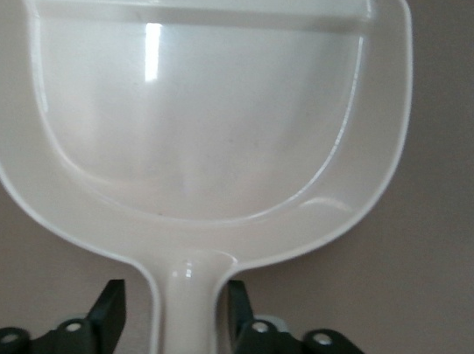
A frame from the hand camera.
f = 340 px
lateral and vertical TCP move to the dustpan at (194, 135) (centimetres) = right: 0.9, up: 8.7
end effector to the dustpan at (194, 135) axial (centimetres) = 5.9
